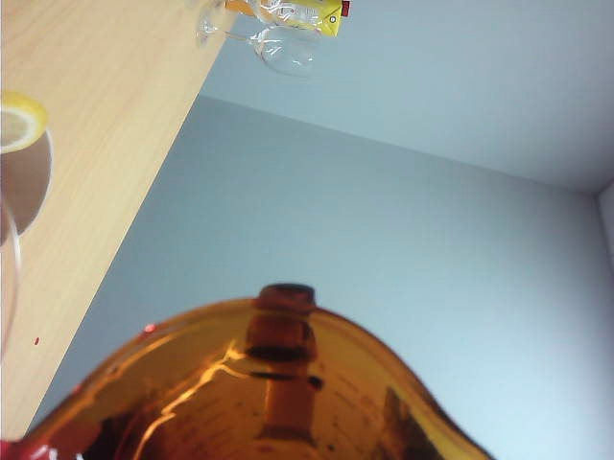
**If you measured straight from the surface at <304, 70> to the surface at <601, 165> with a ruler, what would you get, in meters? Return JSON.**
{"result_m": 2.165}

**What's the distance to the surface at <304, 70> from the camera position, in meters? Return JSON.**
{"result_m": 0.794}

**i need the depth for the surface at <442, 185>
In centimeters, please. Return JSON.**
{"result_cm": 238.3}

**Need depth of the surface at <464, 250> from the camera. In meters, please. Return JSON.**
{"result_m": 2.162}

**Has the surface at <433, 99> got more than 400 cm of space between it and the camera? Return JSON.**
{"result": false}

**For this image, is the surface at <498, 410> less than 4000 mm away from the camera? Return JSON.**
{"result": true}

